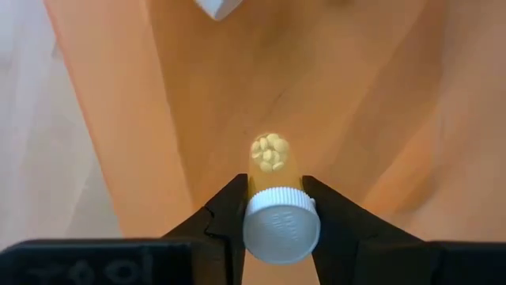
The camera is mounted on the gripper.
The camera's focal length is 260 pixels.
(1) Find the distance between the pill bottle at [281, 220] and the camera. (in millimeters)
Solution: Looks like 83 millimeters.
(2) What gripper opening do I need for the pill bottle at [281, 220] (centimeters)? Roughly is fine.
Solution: Roughly 2 centimeters.
